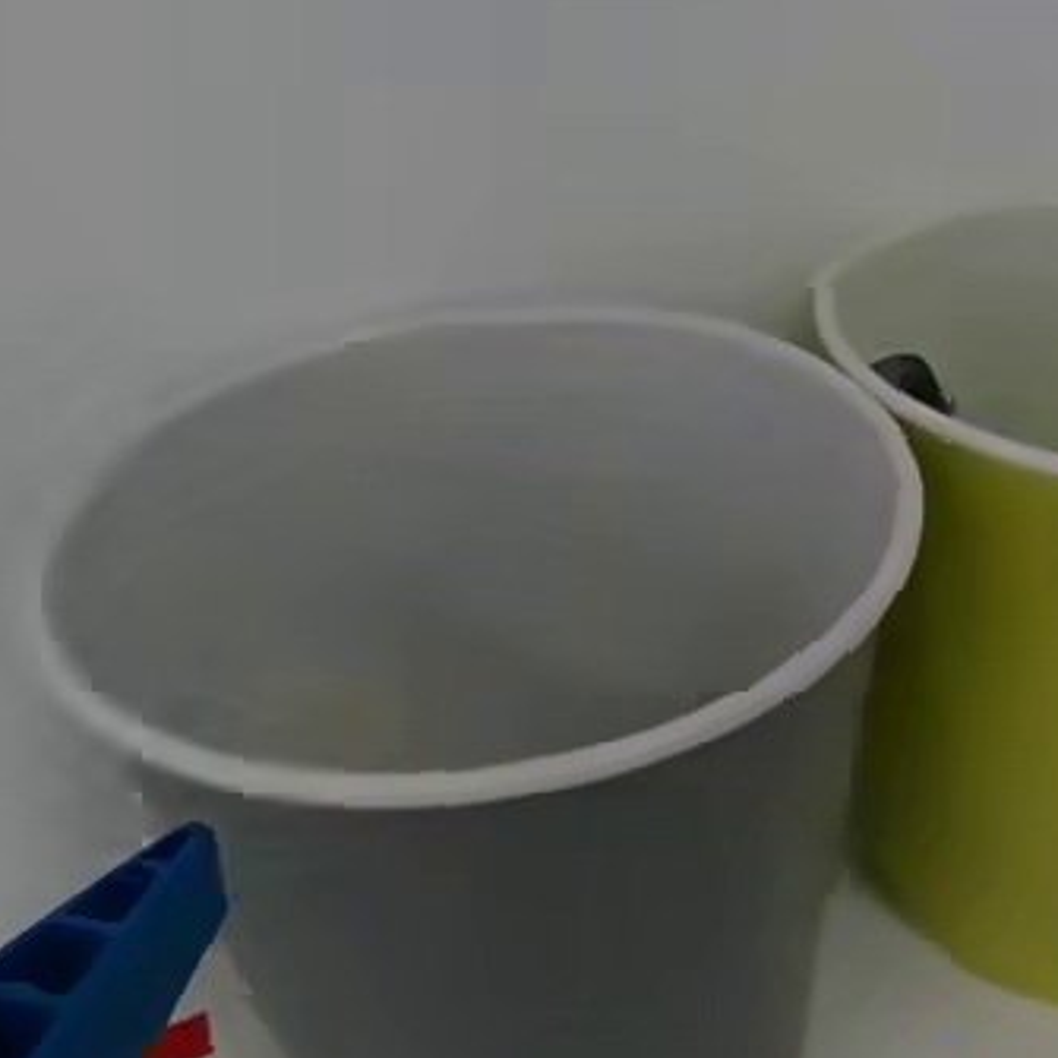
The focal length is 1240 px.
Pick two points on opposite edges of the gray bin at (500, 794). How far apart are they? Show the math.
Real size ~ 18.2 cm
Edge pixels: (235, 950), (918, 529)
Size in pixels = sqrt((918 - 235)**2 + (950 - 529)**2) = 802 px
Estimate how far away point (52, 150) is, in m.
0.334
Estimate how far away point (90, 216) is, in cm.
34.6
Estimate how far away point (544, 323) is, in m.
0.386
